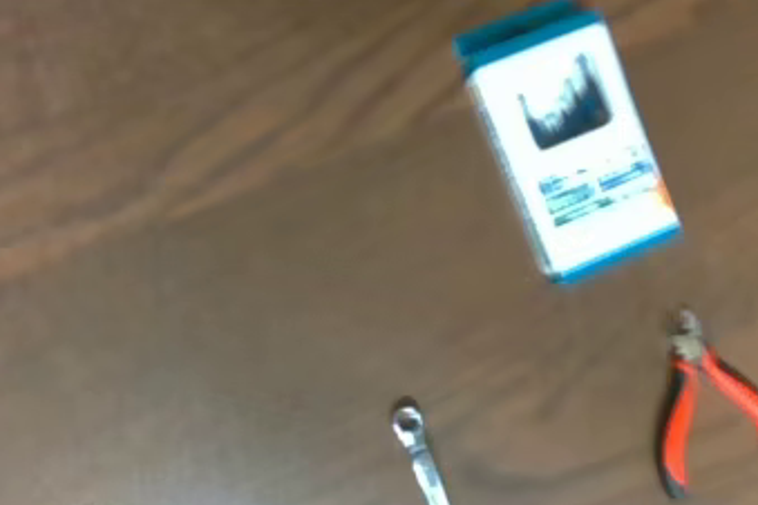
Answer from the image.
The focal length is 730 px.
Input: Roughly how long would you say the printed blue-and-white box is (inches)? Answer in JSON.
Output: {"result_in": 5.8}
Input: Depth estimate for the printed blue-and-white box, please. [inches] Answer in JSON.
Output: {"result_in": 15.2}
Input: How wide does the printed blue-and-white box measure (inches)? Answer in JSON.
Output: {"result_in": 3.1}
